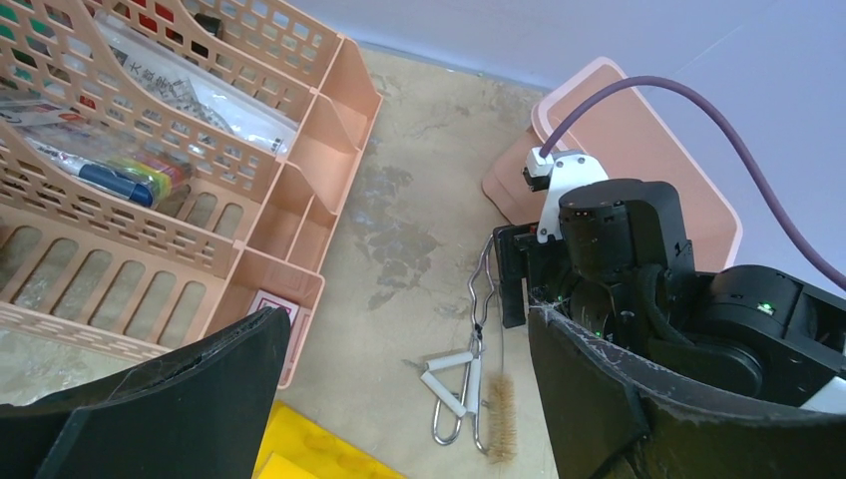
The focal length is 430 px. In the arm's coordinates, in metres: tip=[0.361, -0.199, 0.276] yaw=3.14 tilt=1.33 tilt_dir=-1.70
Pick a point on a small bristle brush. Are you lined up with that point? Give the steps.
Small bristle brush: pixel (499, 419)
Where the gripper would land, going straight down: (274, 397)
Gap right in the image: about 0.227 m
Gap up in the image: about -0.009 m
Image right, in the arm's axes = (cos(yaw), sin(yaw)) = (cos(3.14), sin(3.14)) = (-1.000, 0.002)
Image up, in the arm's axes = (-sin(yaw), cos(yaw)) = (-0.002, -1.000)
Move = gap right * image right + gap up * image up = 0.227 * (-1.000, 0.002) + (-0.009) * (-0.002, -1.000) = (-0.227, 0.009) m
New position = tip + move = (0.361, -0.199) + (-0.227, 0.009) = (0.134, -0.190) m
Distance to move = sqrt((-0.227)^2 + 0.009^2) = 0.227 m
Lined up (within 0.02 m)? 0.227 >= 0.02, so no
